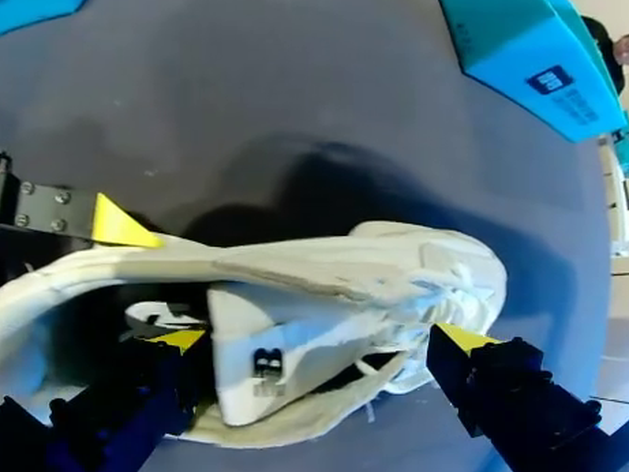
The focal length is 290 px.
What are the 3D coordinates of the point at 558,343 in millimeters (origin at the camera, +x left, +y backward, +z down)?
(-385, -310, 179)

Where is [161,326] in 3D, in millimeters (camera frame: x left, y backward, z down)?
(72, -116, 43)

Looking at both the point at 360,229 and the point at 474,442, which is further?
the point at 474,442

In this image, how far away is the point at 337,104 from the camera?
200 mm

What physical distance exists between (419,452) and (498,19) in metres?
0.449

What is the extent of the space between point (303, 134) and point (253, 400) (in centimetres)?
16.5

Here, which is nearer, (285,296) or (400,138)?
(285,296)

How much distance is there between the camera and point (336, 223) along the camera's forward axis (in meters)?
0.194

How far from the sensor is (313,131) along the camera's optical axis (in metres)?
0.192

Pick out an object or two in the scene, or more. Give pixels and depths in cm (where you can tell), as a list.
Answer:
- tongue (257, 369): 8.0 cm
- laces (431, 295)

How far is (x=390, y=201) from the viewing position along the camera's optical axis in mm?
210

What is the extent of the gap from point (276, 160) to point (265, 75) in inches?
2.63

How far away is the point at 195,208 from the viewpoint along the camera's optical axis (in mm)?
164

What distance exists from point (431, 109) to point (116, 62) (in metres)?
0.272

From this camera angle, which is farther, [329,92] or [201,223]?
[329,92]

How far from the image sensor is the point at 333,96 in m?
0.200

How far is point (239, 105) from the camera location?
0.176m

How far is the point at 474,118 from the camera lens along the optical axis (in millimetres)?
255
